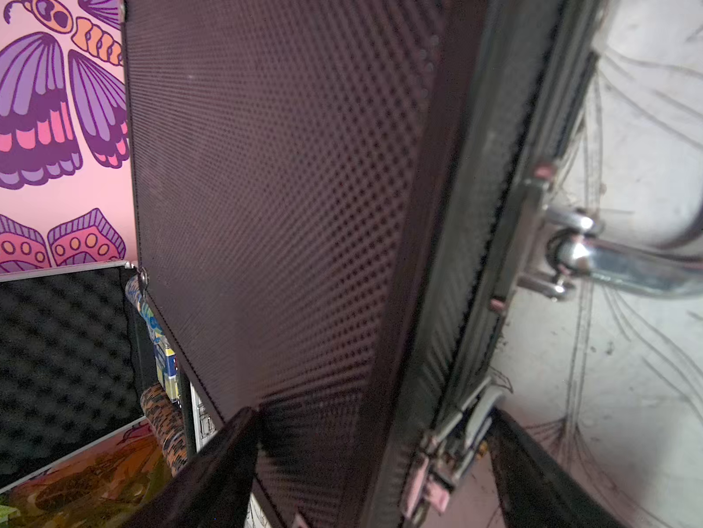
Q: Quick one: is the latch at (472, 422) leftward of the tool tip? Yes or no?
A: No
